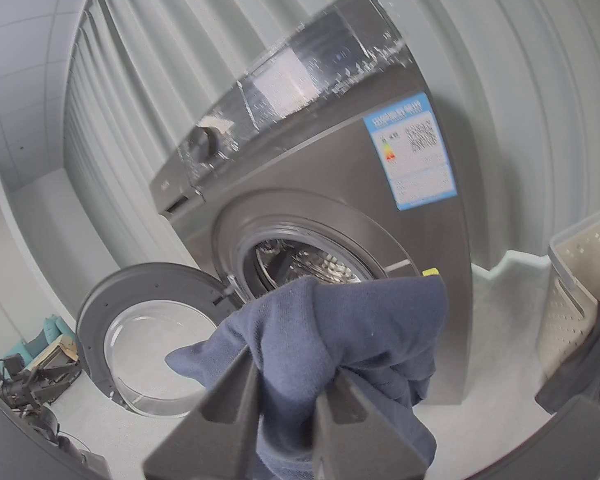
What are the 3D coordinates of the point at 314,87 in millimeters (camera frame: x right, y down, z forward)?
(18, -158, 192)

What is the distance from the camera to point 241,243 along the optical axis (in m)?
0.408

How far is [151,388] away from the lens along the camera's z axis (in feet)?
1.345

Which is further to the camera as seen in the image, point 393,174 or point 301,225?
point 301,225

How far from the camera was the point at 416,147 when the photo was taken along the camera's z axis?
19.2 cm

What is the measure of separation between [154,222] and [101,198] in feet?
4.500

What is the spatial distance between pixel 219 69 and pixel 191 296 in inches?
35.12

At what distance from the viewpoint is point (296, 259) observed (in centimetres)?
77.5

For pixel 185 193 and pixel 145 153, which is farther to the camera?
pixel 145 153

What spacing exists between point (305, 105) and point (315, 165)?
7.1cm

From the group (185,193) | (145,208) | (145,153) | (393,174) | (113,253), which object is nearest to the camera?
(393,174)

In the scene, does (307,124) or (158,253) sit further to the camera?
(158,253)

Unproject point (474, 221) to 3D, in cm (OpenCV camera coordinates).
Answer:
(63.7, -6.0, 65.7)

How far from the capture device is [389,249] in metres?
0.276

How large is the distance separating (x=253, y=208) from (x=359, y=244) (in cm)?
17.9

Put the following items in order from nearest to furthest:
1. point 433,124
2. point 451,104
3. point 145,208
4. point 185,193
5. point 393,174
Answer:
point 433,124 → point 393,174 → point 185,193 → point 451,104 → point 145,208

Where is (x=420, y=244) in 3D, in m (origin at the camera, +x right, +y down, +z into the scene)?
(0.149, 0.007, 0.248)

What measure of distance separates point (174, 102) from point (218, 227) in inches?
36.51

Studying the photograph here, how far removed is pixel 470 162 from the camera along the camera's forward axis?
564mm

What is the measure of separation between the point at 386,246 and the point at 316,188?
0.393ft

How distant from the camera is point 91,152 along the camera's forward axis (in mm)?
1562

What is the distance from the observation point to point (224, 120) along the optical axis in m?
0.266

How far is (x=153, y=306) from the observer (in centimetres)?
40.9
